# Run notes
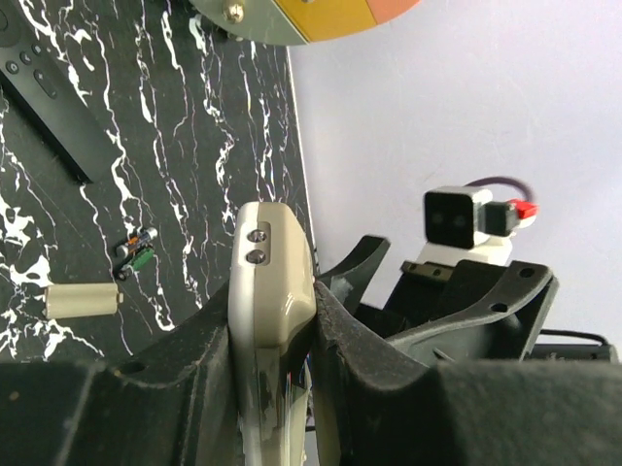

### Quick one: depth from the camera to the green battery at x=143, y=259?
Its depth is about 0.352 m.

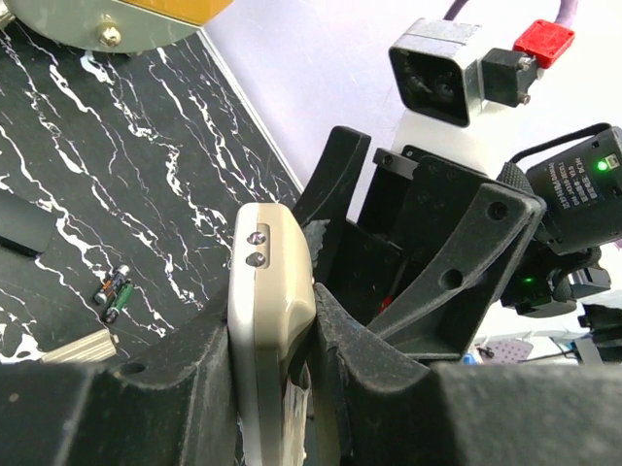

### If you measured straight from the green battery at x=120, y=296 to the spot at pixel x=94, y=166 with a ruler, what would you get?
Just about 0.134 m.

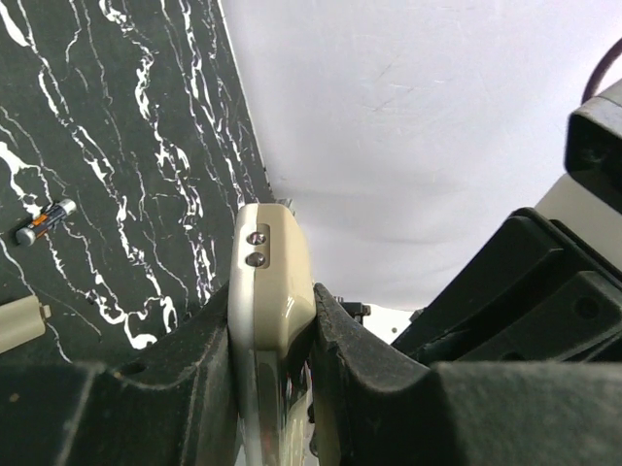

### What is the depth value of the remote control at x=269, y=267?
Looks like 0.106 m.

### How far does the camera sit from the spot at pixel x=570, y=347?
Close to 0.155 m.

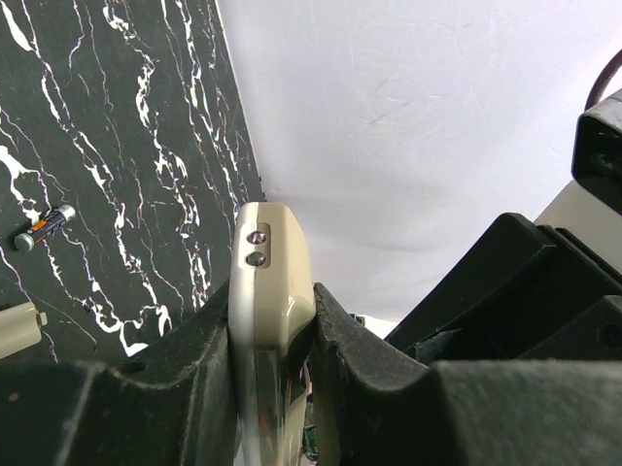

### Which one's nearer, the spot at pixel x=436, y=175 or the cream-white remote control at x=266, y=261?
It looks like the cream-white remote control at x=266, y=261 is nearer.

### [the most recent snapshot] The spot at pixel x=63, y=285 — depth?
Looks like 0.257 m.

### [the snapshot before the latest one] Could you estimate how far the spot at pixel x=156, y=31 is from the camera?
Estimated at 0.386 m.

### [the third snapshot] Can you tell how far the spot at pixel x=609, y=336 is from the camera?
The depth is 0.150 m.

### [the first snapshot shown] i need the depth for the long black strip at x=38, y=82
0.261 m, roughly.

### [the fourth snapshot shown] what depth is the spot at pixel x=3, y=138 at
Looks like 0.221 m.

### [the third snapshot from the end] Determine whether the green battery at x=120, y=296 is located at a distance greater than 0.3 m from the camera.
Yep.

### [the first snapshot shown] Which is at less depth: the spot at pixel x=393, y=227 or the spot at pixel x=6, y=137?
It looks like the spot at pixel x=6, y=137 is nearer.

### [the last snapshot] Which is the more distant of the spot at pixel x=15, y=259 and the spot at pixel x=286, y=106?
The spot at pixel x=286, y=106, by depth.

